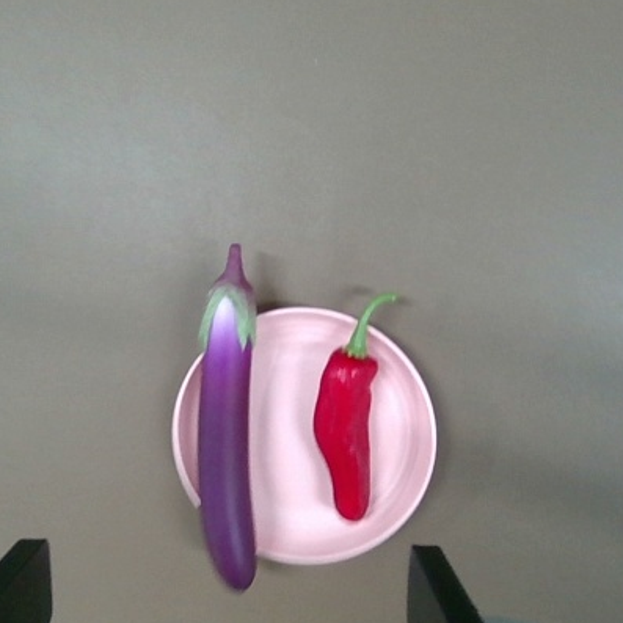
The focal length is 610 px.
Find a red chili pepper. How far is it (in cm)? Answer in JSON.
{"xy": [338, 421], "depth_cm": 43.9}
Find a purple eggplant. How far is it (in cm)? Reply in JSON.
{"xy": [226, 327], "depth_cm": 40.8}
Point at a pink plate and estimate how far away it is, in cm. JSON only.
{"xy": [300, 524], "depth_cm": 48.5}
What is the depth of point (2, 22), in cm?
46.5
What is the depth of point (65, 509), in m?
0.523
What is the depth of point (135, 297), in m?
0.485
